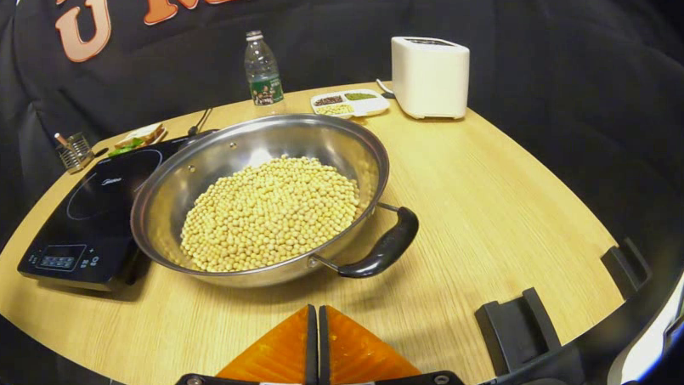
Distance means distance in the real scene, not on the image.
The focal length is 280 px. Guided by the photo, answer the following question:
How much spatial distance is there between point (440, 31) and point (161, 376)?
0.988 m

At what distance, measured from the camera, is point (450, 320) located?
0.174 metres

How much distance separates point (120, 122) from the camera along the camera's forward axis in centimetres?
65.4

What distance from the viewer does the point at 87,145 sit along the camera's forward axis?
0.496 metres

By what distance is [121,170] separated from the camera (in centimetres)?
33.4

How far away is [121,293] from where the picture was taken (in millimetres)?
192

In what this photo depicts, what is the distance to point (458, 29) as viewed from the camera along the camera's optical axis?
637mm

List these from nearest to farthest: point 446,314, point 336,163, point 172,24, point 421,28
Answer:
point 446,314, point 336,163, point 172,24, point 421,28

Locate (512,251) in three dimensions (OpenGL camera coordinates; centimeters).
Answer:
(16.6, -6.4, -21.9)

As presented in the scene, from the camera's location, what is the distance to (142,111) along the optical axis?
2.153 ft

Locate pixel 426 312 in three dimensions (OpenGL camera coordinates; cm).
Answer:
(6.7, -10.3, -18.4)

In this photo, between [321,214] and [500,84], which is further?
[500,84]

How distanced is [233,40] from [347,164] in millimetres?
621

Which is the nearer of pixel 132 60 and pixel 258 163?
pixel 258 163

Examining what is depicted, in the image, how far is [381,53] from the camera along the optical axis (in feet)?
2.274

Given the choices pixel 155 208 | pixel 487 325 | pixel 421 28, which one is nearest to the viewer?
pixel 487 325

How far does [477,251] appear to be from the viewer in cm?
22.5

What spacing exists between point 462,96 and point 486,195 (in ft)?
0.785

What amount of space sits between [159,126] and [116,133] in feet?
1.154

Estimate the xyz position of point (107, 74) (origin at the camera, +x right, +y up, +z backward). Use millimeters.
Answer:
(-720, 430, -530)

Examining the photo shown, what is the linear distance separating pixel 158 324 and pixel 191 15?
2.667ft

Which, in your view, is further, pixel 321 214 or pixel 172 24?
pixel 172 24
